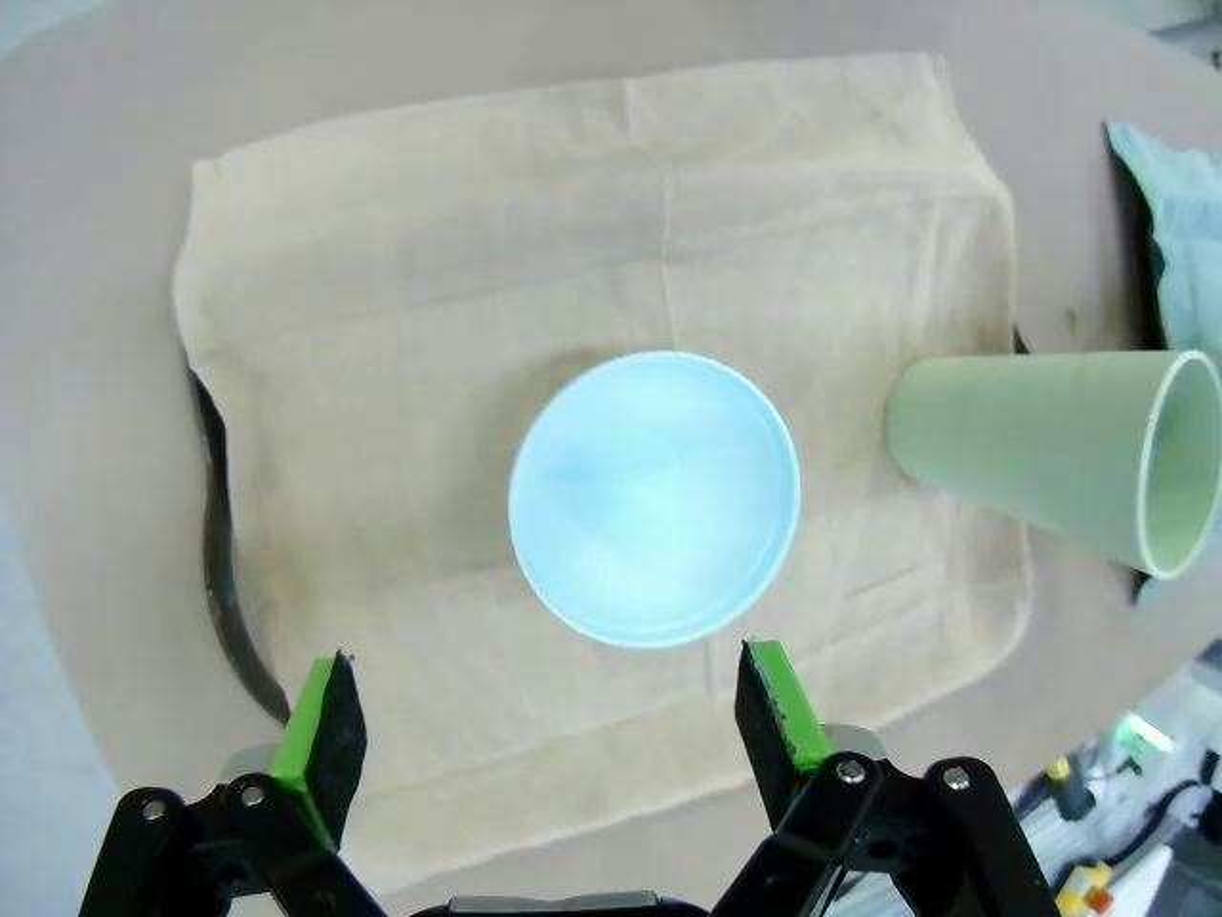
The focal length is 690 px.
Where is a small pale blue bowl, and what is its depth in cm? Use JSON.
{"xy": [655, 491], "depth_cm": 29.7}
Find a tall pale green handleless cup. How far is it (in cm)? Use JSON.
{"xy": [1093, 447], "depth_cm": 20.8}
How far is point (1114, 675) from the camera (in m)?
0.45
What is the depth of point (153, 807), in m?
0.08
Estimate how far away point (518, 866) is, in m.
0.33
